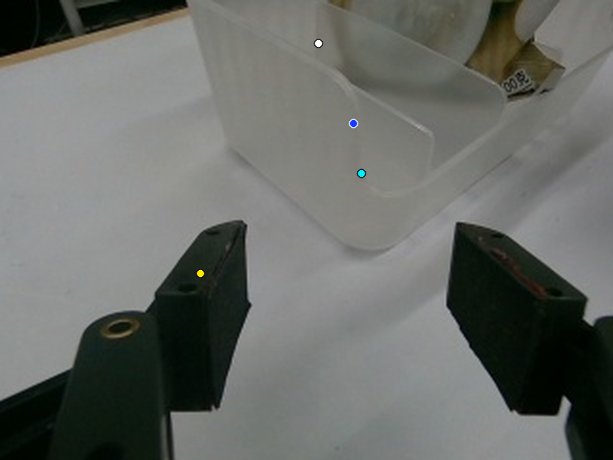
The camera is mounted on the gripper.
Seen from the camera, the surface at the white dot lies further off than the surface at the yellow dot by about 19.3 cm.
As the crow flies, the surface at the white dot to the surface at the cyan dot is 14.9 cm.
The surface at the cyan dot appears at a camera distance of 16.0 cm.
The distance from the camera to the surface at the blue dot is 14.7 cm.
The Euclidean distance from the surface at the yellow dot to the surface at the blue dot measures 9.1 cm.
